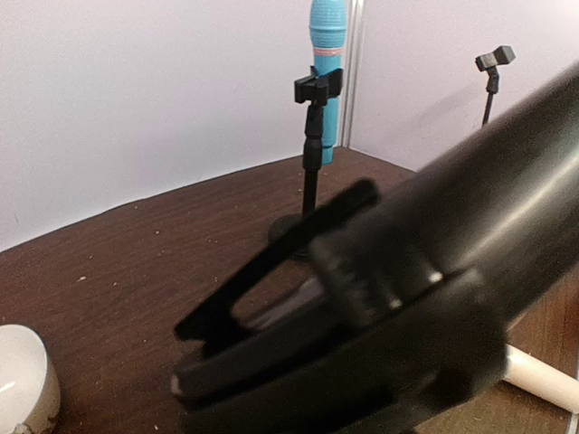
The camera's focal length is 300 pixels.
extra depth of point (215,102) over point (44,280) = 27.5 cm
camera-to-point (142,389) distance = 21.9 cm
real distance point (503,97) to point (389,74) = 32.2 cm
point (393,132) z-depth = 81.1 cm
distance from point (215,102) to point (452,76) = 57.0 cm
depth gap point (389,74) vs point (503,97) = 19.9 cm
